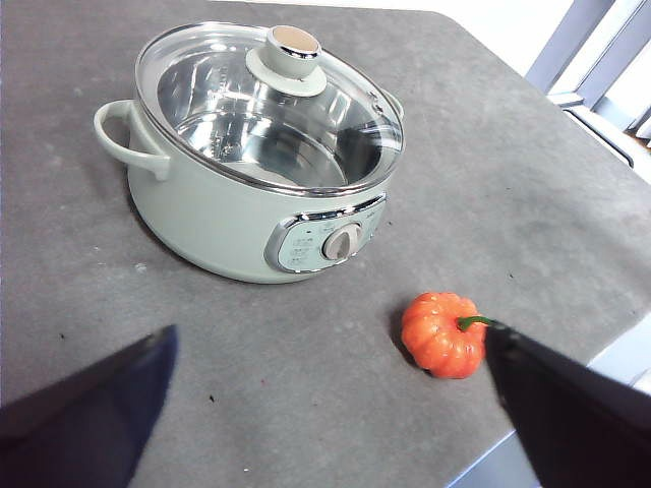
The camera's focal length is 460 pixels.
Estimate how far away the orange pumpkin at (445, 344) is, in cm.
42.7
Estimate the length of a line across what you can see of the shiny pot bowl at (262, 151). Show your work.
True size ≈ 24.6 cm
Edge pixels: (136, 63), (370, 238)
Apparent size = √((370 − 136)² + (238 − 63)²) = 292 px
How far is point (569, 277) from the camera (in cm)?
60.7
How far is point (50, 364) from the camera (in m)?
0.343
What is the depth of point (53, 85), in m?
0.538
